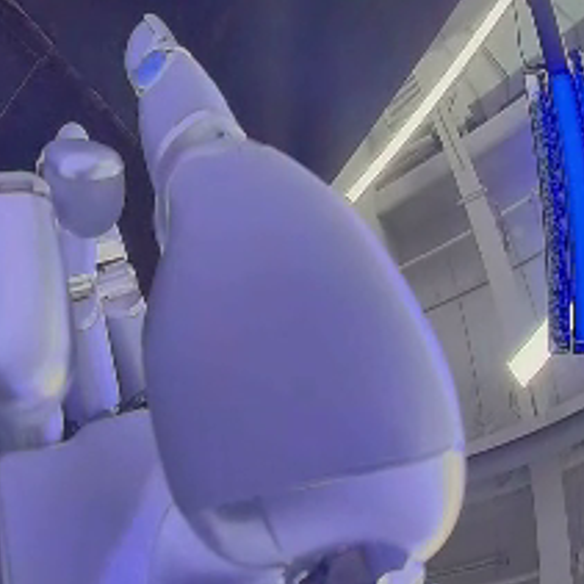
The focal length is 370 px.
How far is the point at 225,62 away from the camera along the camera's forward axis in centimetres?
104.3

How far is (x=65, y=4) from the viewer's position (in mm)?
764

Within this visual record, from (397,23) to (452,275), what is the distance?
78.46 inches

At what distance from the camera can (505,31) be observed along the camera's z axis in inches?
102.07

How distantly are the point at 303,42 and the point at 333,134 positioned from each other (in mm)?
302

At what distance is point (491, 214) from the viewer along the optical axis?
234.2cm

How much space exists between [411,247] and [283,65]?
6.904 ft

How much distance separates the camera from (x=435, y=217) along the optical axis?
287.1 centimetres

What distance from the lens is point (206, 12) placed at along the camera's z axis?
940 mm

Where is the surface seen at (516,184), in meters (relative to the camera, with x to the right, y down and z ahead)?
(1.709, -0.541, 2.582)

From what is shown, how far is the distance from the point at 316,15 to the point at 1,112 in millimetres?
972

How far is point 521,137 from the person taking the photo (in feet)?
8.732

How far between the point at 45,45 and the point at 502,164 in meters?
3.042

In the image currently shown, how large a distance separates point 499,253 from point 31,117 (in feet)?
8.147

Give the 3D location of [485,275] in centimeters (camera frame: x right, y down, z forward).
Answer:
(146.8, -4.0, 273.1)

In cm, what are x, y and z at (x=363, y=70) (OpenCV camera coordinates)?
(28.0, -60.5, 123.2)

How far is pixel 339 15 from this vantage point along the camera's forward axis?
109.6 cm

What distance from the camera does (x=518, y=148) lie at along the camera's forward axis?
2652mm
